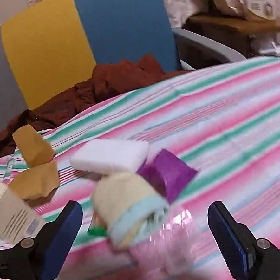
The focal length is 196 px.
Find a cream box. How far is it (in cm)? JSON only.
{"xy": [3, 213], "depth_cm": 14.9}
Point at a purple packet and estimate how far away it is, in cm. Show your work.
Location: (167, 173)
Edge pixels: (153, 158), (184, 188)
Apparent size = √((184 - 153)² + (188 - 158)²) = 43 px
Physical size ≈ 5.0 cm
Distance from the camera = focal length · physical size / apparent size = 196 · 5.0 / 43 = 22.8 cm
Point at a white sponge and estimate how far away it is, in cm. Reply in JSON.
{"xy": [111, 155], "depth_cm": 23.5}
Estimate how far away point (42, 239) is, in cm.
7.3
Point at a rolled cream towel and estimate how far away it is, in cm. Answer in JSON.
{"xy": [132, 207], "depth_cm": 14.6}
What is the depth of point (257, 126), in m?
0.263
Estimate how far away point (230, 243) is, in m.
0.078
